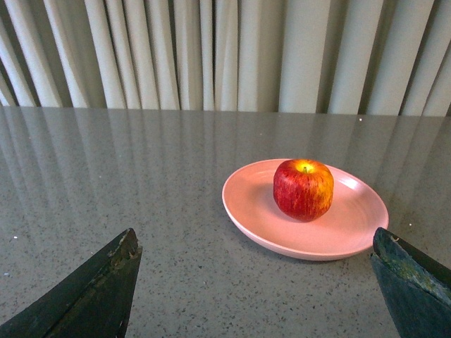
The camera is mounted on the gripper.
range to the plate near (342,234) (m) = 0.32
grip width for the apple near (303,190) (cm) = 7
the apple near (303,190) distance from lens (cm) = 30
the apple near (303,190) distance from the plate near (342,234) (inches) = 3
